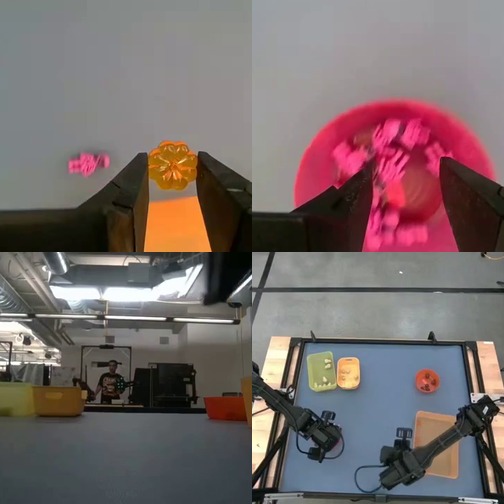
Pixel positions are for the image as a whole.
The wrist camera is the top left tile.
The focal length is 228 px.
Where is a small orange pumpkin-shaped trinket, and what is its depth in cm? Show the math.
Position in the image: (172, 166)
Endpoints: (172, 141), (172, 189)
Apparent span = 189 − 141 = 48 px
True span ≈ 2.2 cm
Depth = focal length × true span / apparent span = 228 × 2.2 / 48 = 10.5 cm
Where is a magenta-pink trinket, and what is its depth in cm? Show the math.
Position in the image: (87, 163)
Endpoints: (68, 163), (108, 165)
Apparent span = √((108 − 68)² + (165 − 163)²) = 40 px
True span ≈ 3.5 cm
Depth = focal length × true span / apparent span = 228 × 3.5 / 40 = 19.9 cm
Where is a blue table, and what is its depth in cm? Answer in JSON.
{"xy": [154, 70], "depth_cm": 21.9}
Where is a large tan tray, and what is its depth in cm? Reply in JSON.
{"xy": [171, 224], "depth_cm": 25.1}
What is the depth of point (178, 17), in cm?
22.0
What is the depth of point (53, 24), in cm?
18.4
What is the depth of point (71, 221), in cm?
3.5
